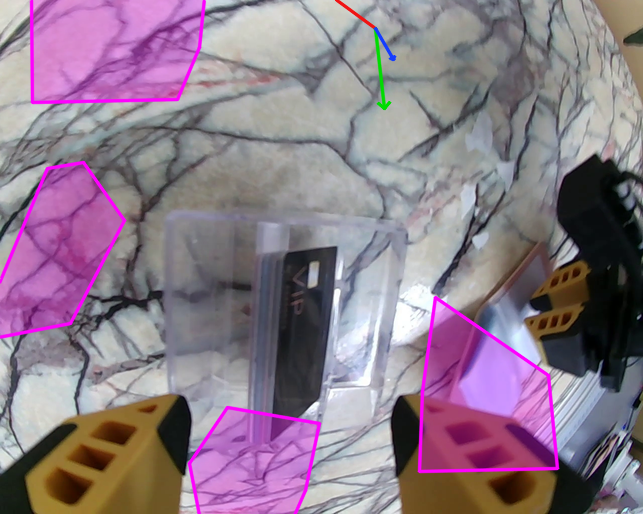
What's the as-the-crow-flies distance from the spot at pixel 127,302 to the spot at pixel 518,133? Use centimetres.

Somewhere around 29.5 centimeters.

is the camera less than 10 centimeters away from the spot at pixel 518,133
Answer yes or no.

No.

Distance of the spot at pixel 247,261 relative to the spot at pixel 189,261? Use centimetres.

Around 3.1 centimeters.

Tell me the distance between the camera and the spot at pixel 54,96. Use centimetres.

The depth is 14.9 centimeters.

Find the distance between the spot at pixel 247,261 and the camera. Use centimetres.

The camera is 18.0 centimeters from the spot at pixel 247,261.

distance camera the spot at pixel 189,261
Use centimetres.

17.4 centimeters, roughly.

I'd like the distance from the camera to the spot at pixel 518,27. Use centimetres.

The spot at pixel 518,27 sits about 19.3 centimeters away.

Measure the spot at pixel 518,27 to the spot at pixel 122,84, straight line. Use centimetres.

Looks like 32.3 centimeters.

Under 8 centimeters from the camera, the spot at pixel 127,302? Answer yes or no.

No.

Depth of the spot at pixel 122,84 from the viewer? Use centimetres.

That's 15.6 centimeters.

